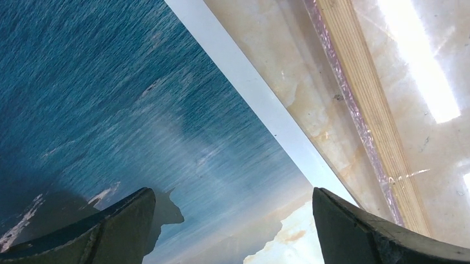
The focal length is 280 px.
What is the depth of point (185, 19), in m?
0.156
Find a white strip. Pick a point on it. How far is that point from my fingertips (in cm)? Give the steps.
Where the fingertips would meet: pixel (232, 190), depth ≈ 14.9 cm
White strip: pixel (192, 12), depth ≈ 15.4 cm
Forward = object depth − fingertip depth = 15.4 − 14.9 = 0.5 cm
Right of the fingertips ≈ -2.2 cm
Down from the fingertips ≈ -9.9 cm
Total distance = √(forward² + right² + down²) = √(0.5² + (-2.2)² + (-9.9)²) = 10.2 cm
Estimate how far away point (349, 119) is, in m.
0.179
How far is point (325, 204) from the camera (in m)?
0.124
